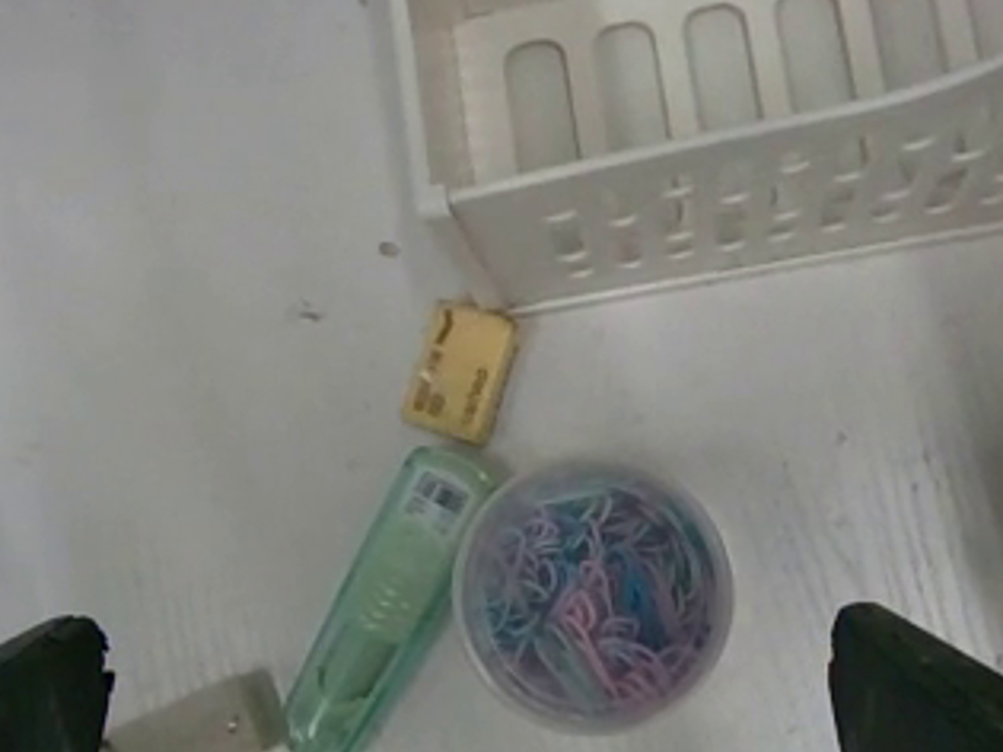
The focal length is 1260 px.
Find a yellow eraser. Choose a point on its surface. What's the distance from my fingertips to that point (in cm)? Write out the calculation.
Where the fingertips would meet: pixel (465, 643), depth ~ 14.9 cm
Yellow eraser: pixel (463, 368), depth ~ 31.4 cm
Ahead = object depth - fingertip depth = 31.4 - 14.9 = 16.5 cm
Right of the fingertips ~ -0.6 cm
Down from the fingertips ~ -4.7 cm
Distance = sqrt(ahead**2 + right**2 + down**2) = sqrt(16.5**2 + (-0.6)**2 + (-4.7)**2) = 17.2 cm
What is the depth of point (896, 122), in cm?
23.8
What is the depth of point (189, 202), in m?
0.342
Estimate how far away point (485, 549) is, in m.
0.274
